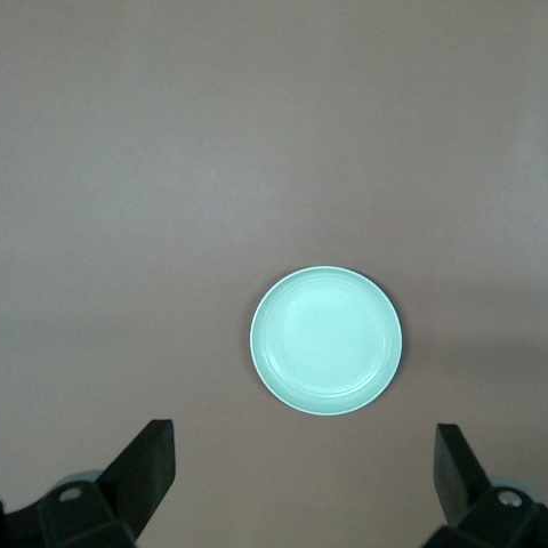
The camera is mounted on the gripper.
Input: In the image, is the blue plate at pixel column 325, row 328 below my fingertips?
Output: nope
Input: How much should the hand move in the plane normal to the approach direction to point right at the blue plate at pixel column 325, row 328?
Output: 0.1cm left, 4.3cm down
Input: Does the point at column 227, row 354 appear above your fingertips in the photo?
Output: yep
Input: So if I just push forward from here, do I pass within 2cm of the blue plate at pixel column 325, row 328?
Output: nope
